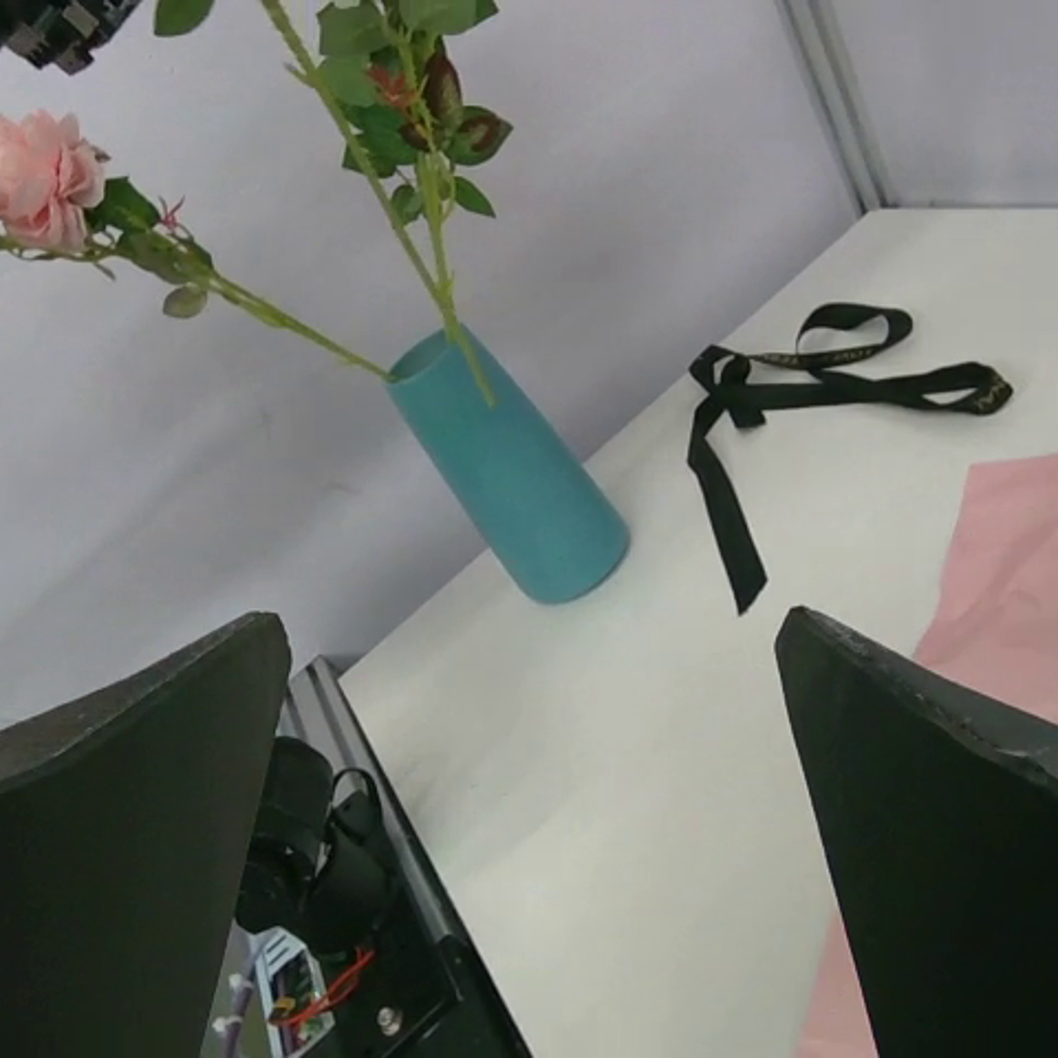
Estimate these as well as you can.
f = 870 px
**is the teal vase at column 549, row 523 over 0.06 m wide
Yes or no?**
Yes

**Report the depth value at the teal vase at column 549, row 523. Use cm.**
63

